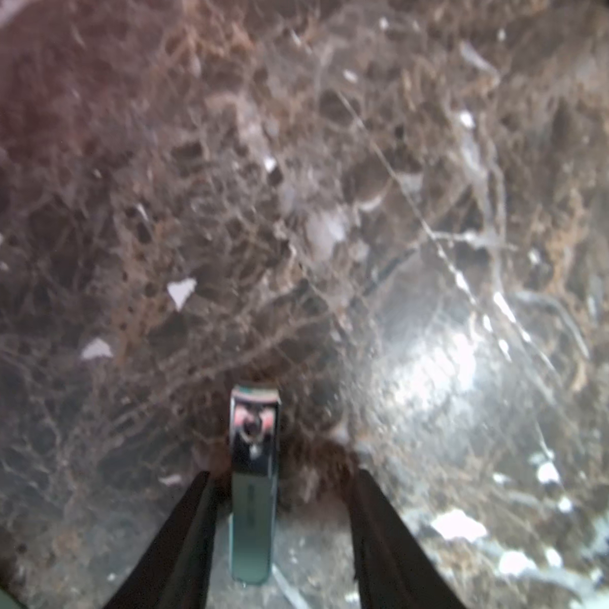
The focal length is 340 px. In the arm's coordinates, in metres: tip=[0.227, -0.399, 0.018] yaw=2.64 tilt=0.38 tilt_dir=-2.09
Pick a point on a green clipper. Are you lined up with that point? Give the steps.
Green clipper: pixel (252, 485)
Spot straight below the gripper: (279, 488)
Gap right in the image ~ -0.008 m
Gap up in the image ~ 0.006 m
Image right, in the arm's axes = (cos(yaw), sin(yaw)) = (cos(2.64), sin(2.64)) = (-0.877, 0.481)
Image up, in the arm's axes = (-sin(yaw), cos(yaw)) = (-0.481, -0.877)
Move = gap right * image right + gap up * image up = -0.008 * (-0.877, 0.481) + 0.006 * (-0.481, -0.877) = (0.004, -0.009) m
Goal = tip + move = (0.227, -0.399) + (0.004, -0.009) = (0.231, -0.408) m
Length of the move = sqrt(0.004**2 + (-0.009)**2) = 0.010 m
Lined up (within 0.02 m)? 0.010 < 0.02, so yes
